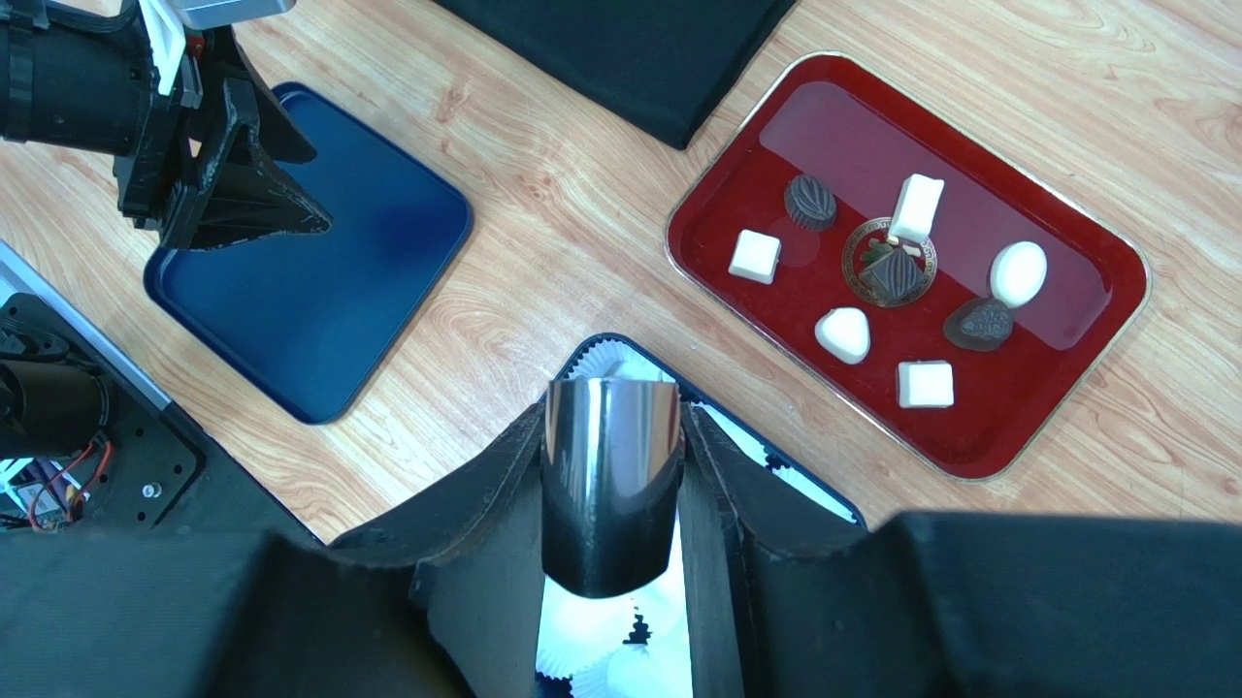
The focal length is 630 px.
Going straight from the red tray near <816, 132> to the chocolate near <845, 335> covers 13.1 cm.
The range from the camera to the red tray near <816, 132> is 38.9 cm.
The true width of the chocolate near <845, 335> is 3.2 cm.
